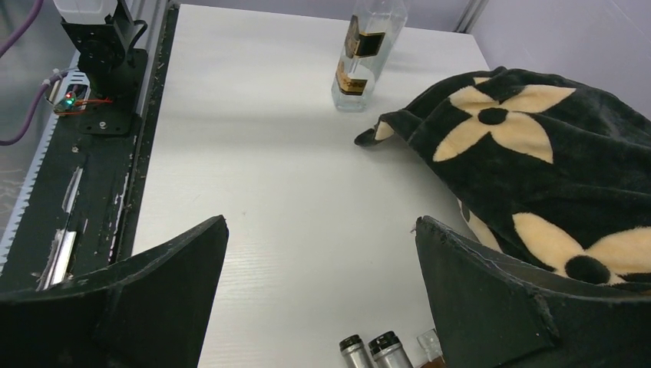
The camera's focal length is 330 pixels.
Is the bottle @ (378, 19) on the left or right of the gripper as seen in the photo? right
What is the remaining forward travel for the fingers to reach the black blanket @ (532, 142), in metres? 0.185 metres
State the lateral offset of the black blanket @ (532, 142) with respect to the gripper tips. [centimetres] right by 23.2 centimetres
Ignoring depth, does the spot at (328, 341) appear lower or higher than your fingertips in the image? lower
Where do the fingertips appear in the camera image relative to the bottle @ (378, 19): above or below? below
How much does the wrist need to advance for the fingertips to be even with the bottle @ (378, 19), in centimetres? 39.9 centimetres
